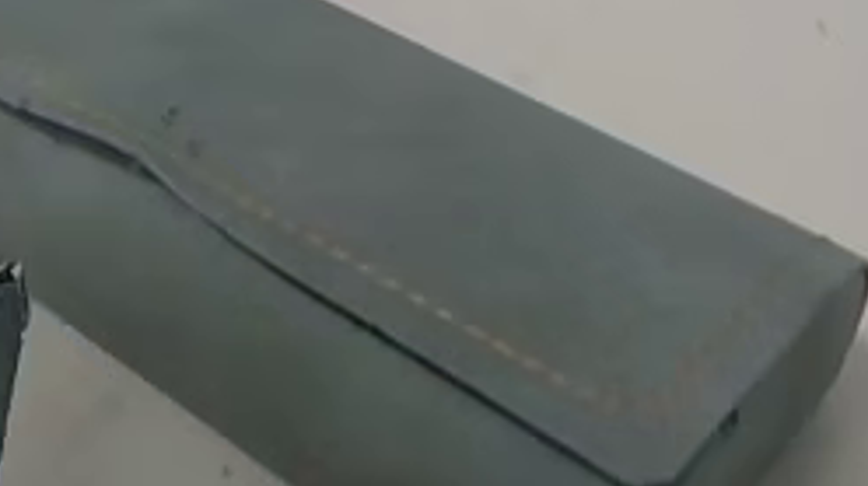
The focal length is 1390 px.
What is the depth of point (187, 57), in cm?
17.1
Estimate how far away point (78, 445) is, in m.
0.166
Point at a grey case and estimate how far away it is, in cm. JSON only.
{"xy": [498, 333], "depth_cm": 13.4}
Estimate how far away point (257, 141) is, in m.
0.157
